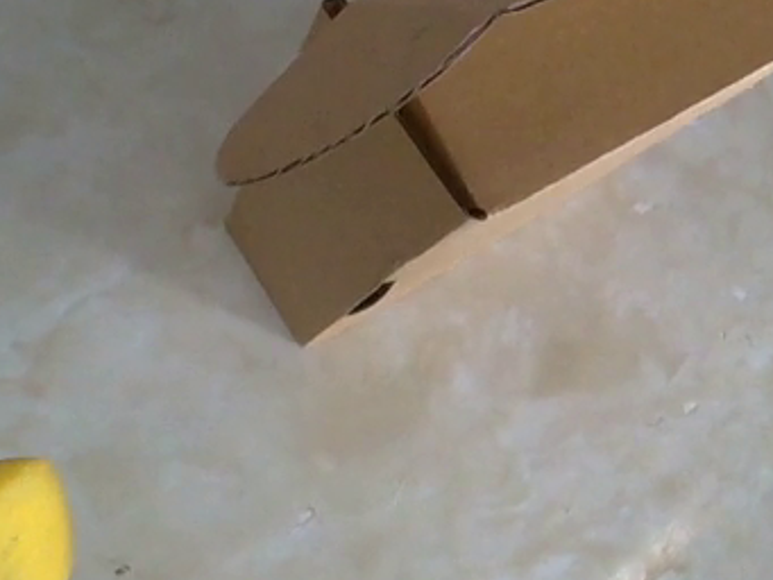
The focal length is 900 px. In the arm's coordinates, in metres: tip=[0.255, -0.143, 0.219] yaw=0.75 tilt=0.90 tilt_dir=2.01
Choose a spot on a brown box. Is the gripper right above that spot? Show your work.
Brown box: pixel (481, 87)
Where the gripper would land: (201, 535)
Error right in the image ≈ 0.026 m
Error up in the image ≈ 0.081 m
Image right, in the arm's axes = (cos(yaw), sin(yaw)) = (cos(0.75), sin(0.75)) = (0.732, 0.682)
Image up, in the arm's axes = (-sin(yaw), cos(yaw)) = (-0.682, 0.732)
Move = error right × image right + error up × image up = 0.026 × (0.732, 0.682) + 0.081 × (-0.682, 0.732) = (-0.036, 0.077) m
Goal = tip + move = (0.255, -0.143) + (-0.036, 0.077) = (0.219, -0.066) m
Distance to move = √((-0.036)² + 0.077²) = 0.085 m
Lined up (within 0.02 m)? 0.085 ≥ 0.02, so no
